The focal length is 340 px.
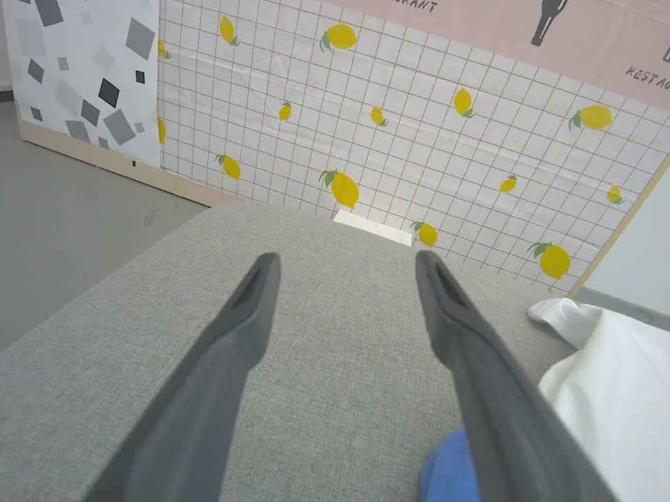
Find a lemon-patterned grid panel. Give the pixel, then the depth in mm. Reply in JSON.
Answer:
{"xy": [412, 139], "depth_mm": 853}

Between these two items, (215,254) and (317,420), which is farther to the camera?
(215,254)

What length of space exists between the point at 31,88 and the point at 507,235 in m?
1.516

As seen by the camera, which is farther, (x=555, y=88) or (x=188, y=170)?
(x=188, y=170)

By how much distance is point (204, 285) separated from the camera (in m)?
0.299

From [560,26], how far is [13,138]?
1.718 metres

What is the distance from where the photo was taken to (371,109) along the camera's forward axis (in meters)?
0.839

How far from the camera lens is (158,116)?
0.985 meters

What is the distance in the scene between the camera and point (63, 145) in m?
1.131

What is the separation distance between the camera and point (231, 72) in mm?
872

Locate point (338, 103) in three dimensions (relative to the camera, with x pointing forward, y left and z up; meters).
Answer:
(0.851, -0.009, 0.372)

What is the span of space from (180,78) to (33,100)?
58.1 cm

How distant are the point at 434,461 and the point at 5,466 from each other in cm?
22.4

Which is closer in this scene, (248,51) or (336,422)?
(336,422)

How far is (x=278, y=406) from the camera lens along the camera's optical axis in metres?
0.220

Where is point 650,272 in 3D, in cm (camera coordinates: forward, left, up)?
(104.6, -98.6, -7.0)

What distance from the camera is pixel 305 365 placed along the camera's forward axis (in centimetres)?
24.9

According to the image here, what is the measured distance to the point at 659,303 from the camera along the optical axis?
108.7 cm
